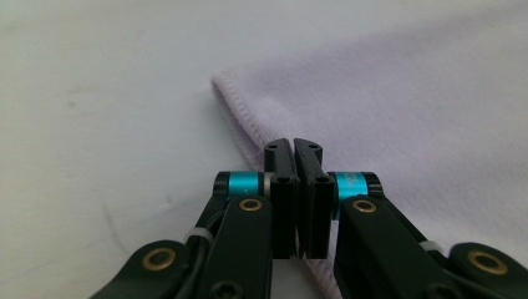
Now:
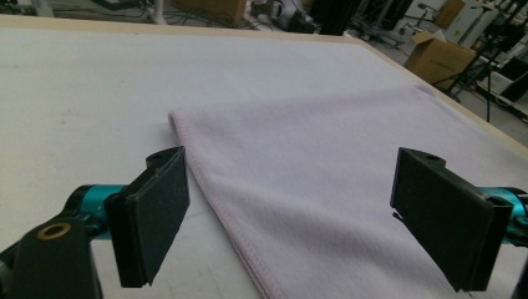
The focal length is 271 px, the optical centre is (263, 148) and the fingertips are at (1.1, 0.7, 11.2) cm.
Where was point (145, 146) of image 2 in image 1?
[186, 129]
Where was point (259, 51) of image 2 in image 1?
out of view
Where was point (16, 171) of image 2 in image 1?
[18, 186]
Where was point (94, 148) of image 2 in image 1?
[115, 140]
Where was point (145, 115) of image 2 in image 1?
[180, 79]
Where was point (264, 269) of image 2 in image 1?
out of view
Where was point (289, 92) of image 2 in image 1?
[379, 19]
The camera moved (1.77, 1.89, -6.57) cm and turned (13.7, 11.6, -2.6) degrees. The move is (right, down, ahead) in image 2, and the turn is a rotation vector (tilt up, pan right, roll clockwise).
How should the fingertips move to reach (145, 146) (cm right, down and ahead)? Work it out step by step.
Match in image 1: (186, 129)
Lens distortion: small
Corrected for the turn = (186, 129) rotated by (-13.7, -11.6, 2.6) degrees = (120, 190)
Shift in y = 190 - 146 = 44 px
Pixels from centre = 190 - 148 = 42 px
Depth = (focal length × move down - pixels from centre × move ahead) / shift = (271 × 1.89 - 42 × (-6.57)) / 44 = (512.19 - (-275.94)) / 44 = 788.13 / 44 = 17.9 cm
Right of the camera = (x - centre x) × depth / focal length = (145 - 263) × 17.9 / 271 = -7.8 cm
Down from the camera = (y - centre y) × depth / focal length = (146 - 148) × 17.9 / 271 = -0.1 cm
Offset = (right, down, depth) - fingertips = (-7.8, -0.1, 17.9) - (1.1, 0.7, 11.2) = (-8.9, -0.8, 6.7) cm
If I closed now, would that point be between the fingertips? no
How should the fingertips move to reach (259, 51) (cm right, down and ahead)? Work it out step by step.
Match in image 1: out of view, so can't triangulate
Estimated depth ≈ 34.6 cm
Right of the camera = (x - centre x) × depth / focal length = (259 - 263) × 34.6 / 271 = -0.5 cm
Down from the camera = (y - centre y) × depth / focal length = (51 - 148) × 34.6 / 271 = -12.4 cm
Offset = (right, down, depth) - fingertips = (-0.5, -12.4, 34.6) - (1.1, 0.7, 11.2) = (-1.6, -13.1, 23.4) cm
If I closed now, would that point be between the fingertips? no
